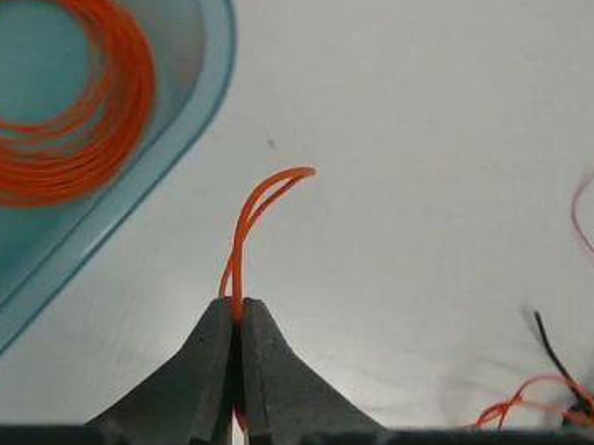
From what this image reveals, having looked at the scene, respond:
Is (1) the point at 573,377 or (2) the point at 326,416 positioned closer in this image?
(2) the point at 326,416

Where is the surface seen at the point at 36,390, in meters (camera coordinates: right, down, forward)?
(-0.138, 0.089, 0.327)

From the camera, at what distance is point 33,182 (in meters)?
0.334

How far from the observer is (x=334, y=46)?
0.400 metres

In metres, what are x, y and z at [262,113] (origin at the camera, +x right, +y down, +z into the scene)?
(-0.021, -0.064, 0.381)

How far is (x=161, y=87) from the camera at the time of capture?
365 millimetres

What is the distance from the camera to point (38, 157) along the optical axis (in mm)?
339

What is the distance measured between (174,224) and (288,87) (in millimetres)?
108

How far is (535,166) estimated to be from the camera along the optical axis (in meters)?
0.420

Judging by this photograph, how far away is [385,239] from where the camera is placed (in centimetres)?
38.7

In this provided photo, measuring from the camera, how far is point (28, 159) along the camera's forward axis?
1.108ft

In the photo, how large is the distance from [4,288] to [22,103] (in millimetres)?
102

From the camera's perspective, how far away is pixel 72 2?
35.1cm

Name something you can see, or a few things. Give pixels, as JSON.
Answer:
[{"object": "wound orange ring", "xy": [126, 107]}, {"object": "orange strand", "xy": [262, 205]}]

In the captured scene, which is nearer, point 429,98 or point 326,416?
point 326,416

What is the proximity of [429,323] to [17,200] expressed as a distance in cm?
24.4

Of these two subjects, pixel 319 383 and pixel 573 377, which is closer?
pixel 319 383

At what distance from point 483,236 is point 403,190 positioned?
58mm
